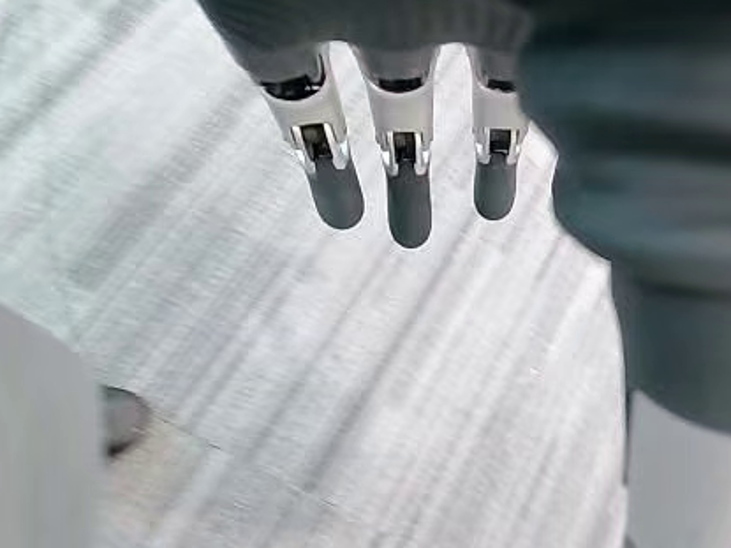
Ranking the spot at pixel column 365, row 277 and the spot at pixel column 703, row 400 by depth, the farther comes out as the spot at pixel column 365, row 277.
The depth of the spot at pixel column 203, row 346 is 21.2 inches.
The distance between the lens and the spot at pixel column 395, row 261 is 24.3 inches.
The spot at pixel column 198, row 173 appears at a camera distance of 22.6 inches.
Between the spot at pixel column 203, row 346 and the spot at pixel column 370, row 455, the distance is 8.1 inches.
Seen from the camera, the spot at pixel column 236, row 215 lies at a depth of 22.7 inches.
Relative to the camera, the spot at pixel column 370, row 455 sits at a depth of 22.3 inches.
